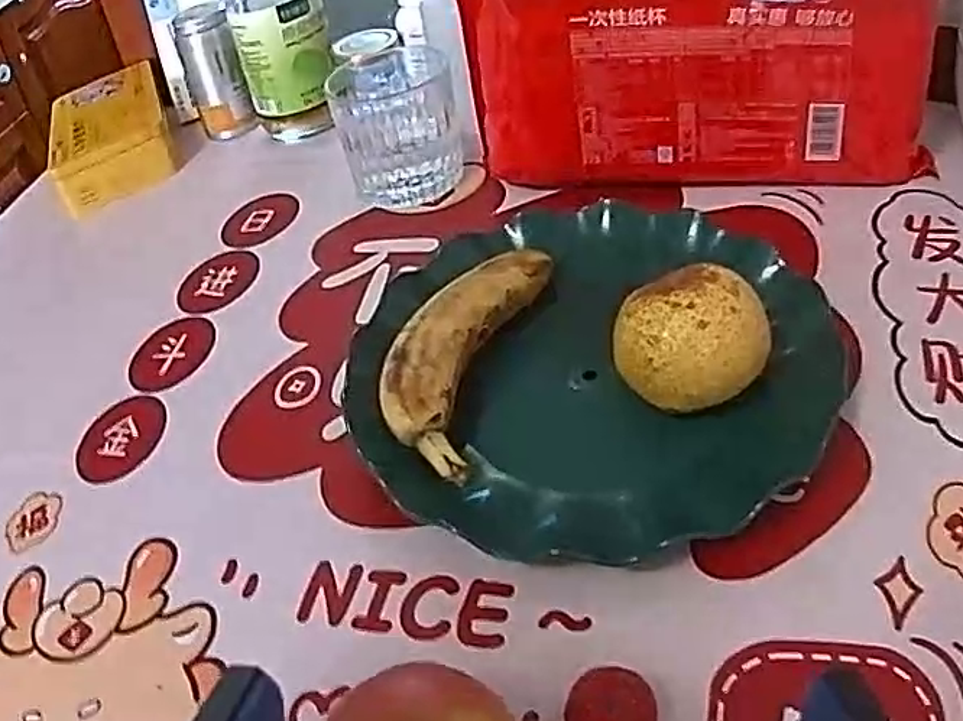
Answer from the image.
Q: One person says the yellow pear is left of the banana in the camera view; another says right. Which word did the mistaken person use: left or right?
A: left
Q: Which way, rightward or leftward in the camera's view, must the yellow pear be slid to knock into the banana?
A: leftward
